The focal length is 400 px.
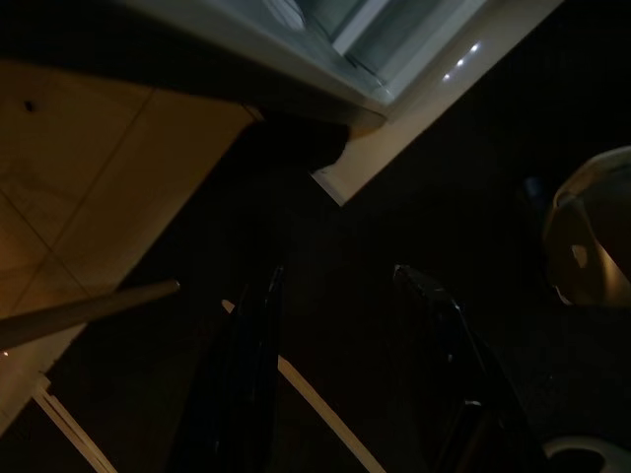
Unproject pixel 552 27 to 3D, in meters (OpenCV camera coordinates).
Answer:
(0.330, -0.298, 0.563)

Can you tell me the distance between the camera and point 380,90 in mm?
507

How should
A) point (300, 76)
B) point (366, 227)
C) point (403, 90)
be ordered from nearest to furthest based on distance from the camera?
point (300, 76)
point (403, 90)
point (366, 227)

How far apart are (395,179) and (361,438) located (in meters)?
0.529

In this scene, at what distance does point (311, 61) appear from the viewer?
0.808 feet

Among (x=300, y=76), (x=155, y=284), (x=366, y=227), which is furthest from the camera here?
(x=155, y=284)

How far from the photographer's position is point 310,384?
2.757 feet

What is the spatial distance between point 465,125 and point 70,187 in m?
0.902

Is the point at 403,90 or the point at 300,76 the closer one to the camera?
the point at 300,76

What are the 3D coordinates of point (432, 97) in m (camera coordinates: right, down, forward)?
(0.180, -0.223, 0.635)

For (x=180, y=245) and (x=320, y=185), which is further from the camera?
(x=180, y=245)

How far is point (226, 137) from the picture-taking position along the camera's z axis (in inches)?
31.08

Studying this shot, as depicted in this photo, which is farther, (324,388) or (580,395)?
(324,388)

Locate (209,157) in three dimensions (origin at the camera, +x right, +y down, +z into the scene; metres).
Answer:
(-0.223, -0.163, 0.814)

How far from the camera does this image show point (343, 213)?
0.735m

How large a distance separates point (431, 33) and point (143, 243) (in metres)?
0.738

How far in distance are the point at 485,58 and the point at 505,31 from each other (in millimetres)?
43

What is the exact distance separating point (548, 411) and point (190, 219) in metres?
0.767

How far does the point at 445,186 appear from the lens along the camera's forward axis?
66.3cm

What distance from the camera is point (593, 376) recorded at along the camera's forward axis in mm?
642

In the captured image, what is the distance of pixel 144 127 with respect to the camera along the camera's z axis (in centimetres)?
85.5

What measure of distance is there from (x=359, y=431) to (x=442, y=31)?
0.735 metres

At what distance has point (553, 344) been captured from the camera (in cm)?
65.3
